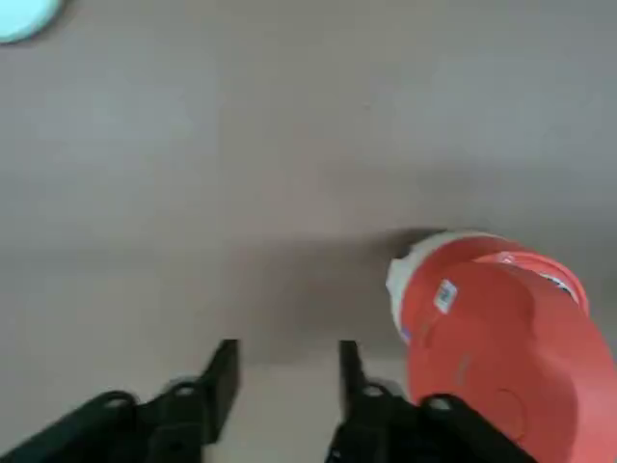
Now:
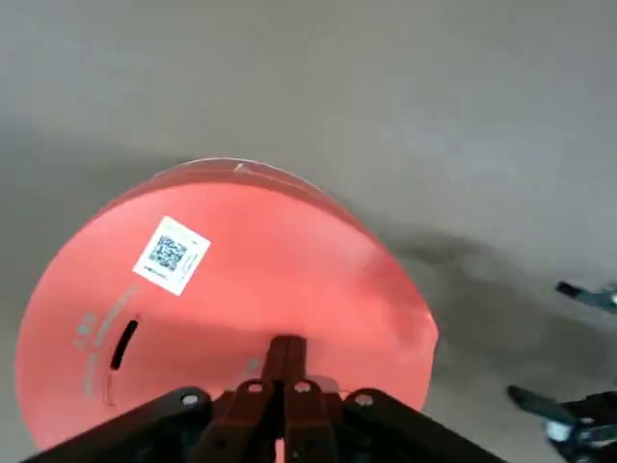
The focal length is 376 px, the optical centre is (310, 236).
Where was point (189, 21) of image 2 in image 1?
[395, 151]
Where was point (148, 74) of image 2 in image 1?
[377, 187]
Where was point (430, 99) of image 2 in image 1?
[545, 155]
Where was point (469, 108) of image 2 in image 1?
[572, 153]
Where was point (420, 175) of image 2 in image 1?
[546, 202]
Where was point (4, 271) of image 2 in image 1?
[310, 317]
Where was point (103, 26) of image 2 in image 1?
[349, 168]
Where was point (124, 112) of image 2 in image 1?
[366, 212]
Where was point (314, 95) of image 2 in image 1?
[473, 172]
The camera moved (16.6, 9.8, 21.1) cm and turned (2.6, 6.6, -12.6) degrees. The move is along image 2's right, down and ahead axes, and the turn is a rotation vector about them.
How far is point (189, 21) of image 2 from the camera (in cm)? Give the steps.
In image 1: (395, 151)
Lens distortion: small
Corrected for the turn = (395, 151) rotated by (-2.6, -6.6, 12.6) degrees = (364, 186)
Shift in x = 364 - 189 = 175 px
Pixels from centre = 364 - 310 = 54 px
Depth = (focal length × move right - pixels from centre × move ahead) / shift = (376 × 16.6 - 54 × 21.1) / 175 = (6241.6 - 1139.4) / 175 = 5102.2 / 175 = 29.2 cm
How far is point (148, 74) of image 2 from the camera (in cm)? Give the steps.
In image 1: (377, 187)
Lens distortion: small
Corrected for the turn = (377, 187) rotated by (-2.6, -6.6, 12.6) degrees = (340, 216)
Shift in x = 340 - 148 = 192 px
Pixels from centre = 340 - 310 = 30 px
Depth = (focal length × move right - pixels from centre × move ahead) / shift = (376 × 16.6 - 30 × 21.1) / 192 = (6241.6 - 633) / 192 = 5608.6 / 192 = 29.2 cm
